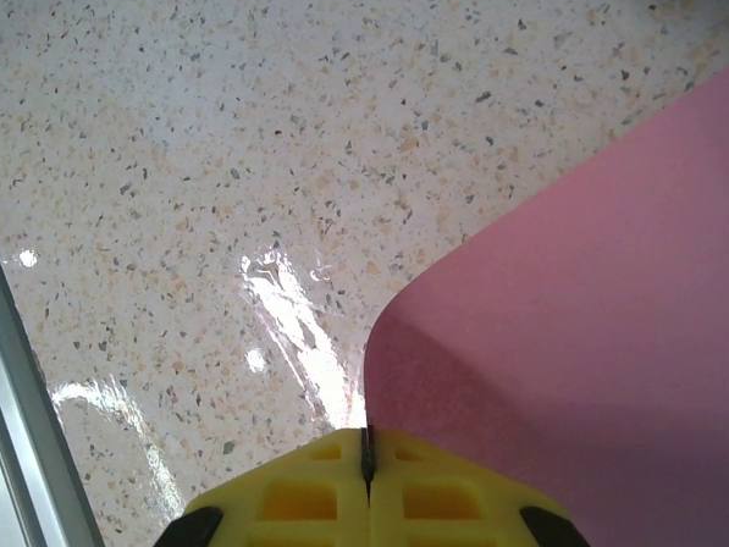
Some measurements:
The surface at (23, 149) is how far from the camera?
(A) 7.7 inches
(B) 3.5 inches
(C) 1.6 inches
A
The surface at (75, 260) is how far from the camera?
(A) 7.2 inches
(B) 11.1 inches
A
The surface at (75, 265) is how far from the camera?
(A) 25.9 inches
(B) 16.9 inches
(C) 7.1 inches
(D) 11.0 inches
C
The surface at (686, 300) is how far from the camera?
(A) 4.3 inches
(B) 2.0 inches
A
The surface at (603, 214) is how far from the camera?
(A) 4.7 inches
(B) 1.2 inches
(C) 2.4 inches
A
